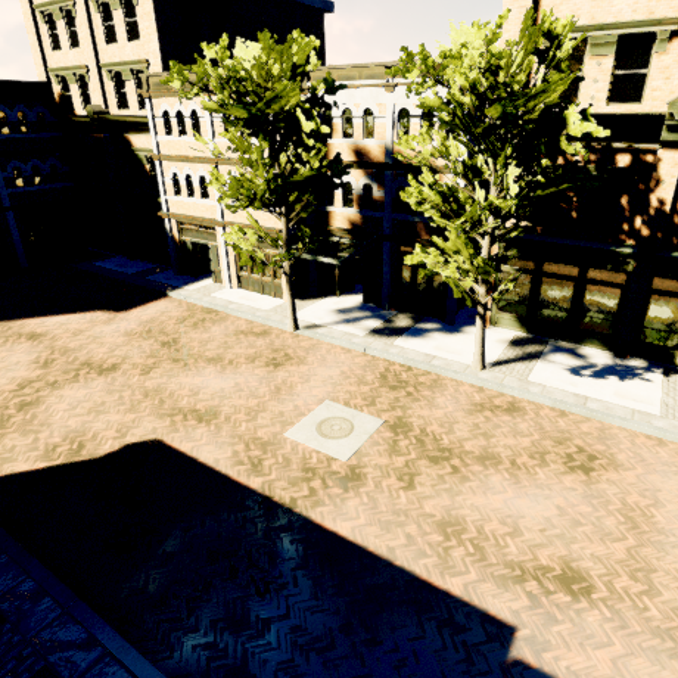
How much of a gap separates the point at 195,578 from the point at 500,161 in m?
11.4

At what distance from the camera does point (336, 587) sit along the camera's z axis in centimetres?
899

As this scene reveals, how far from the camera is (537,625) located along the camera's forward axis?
821 cm

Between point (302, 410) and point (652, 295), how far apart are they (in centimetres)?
1214

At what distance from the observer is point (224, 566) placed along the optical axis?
948 centimetres

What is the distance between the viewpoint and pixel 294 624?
27.6 ft

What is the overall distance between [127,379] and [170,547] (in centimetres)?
771

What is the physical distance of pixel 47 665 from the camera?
782 cm

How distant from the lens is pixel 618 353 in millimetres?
16350

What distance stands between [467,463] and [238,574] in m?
5.95

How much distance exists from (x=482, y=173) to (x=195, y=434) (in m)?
11.5

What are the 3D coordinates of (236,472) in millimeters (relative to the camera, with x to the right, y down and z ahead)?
(-2495, 3253, 11878)

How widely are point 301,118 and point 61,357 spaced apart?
12135 mm

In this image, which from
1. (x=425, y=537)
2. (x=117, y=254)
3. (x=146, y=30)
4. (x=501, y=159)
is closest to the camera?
(x=425, y=537)

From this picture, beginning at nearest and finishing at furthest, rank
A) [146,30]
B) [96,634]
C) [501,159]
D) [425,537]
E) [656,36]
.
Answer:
[96,634] → [425,537] → [501,159] → [656,36] → [146,30]

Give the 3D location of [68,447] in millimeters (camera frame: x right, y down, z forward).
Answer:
(-7137, 2835, 12933)

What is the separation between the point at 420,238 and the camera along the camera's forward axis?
1865 cm

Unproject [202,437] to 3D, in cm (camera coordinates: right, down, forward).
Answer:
(-370, 265, 1319)

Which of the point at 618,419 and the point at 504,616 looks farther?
the point at 618,419

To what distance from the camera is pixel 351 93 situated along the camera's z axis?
1789cm

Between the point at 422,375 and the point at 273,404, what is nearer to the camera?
the point at 273,404

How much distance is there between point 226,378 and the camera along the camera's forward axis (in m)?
16.0

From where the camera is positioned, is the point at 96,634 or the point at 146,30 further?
the point at 146,30
